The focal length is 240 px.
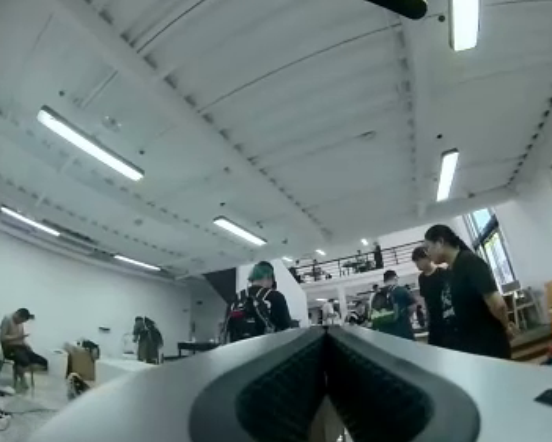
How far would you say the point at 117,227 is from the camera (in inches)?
169.05

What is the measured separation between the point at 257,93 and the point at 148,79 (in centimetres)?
88.3

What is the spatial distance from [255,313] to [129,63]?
77.78 inches

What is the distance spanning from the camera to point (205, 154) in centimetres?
263.2

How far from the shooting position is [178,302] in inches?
214.66

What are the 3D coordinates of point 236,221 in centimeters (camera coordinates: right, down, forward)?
(-68.8, 0.2, 420.0)

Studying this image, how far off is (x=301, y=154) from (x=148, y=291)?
189.18 inches

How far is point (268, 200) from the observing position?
3.573 metres

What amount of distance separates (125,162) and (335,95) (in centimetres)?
211.0

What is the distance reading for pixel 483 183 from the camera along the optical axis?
3159mm

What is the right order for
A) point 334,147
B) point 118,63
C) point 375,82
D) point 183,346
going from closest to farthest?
point 118,63
point 375,82
point 334,147
point 183,346

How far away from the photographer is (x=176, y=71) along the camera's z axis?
170.0 cm

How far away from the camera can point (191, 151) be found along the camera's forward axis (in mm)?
2569

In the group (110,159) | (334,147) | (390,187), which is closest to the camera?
(110,159)

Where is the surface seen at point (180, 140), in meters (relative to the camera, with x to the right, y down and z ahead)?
(-1.026, -0.827, 2.415)

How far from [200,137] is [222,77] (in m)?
0.592

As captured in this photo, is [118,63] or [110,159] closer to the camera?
[118,63]

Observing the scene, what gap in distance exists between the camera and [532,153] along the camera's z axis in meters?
2.249

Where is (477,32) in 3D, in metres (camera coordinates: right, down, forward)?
(1.204, -1.204, 0.899)

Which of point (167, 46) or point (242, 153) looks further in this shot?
point (242, 153)

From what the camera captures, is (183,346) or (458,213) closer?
(458,213)

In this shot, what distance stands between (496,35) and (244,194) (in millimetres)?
3388

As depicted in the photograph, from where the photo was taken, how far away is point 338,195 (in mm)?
3519
